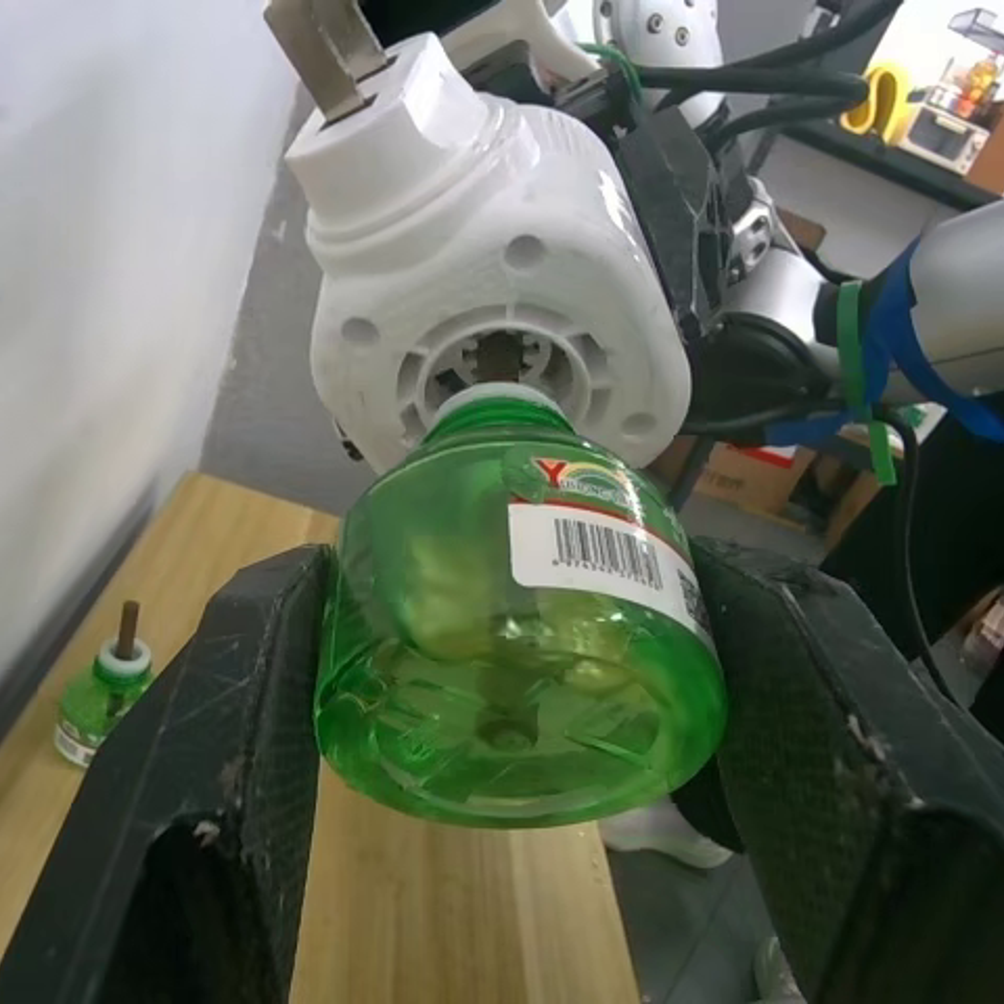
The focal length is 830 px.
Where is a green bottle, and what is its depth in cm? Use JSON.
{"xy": [519, 674], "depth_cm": 7.4}
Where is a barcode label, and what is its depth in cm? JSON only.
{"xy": [561, 549], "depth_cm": 7.7}
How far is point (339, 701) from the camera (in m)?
0.081
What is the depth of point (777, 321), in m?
0.280
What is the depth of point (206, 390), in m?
0.708
